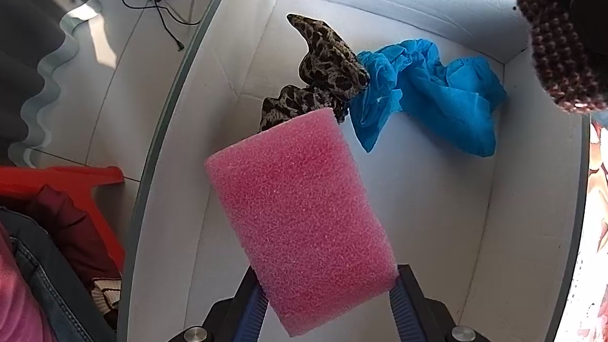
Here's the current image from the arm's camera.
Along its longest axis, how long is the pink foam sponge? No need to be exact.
0.07m.

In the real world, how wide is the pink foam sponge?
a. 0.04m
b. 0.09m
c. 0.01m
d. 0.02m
a

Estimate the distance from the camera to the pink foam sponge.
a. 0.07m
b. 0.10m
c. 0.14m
b

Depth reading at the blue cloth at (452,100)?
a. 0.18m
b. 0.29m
a

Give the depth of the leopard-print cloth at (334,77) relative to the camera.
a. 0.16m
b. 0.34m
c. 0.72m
a

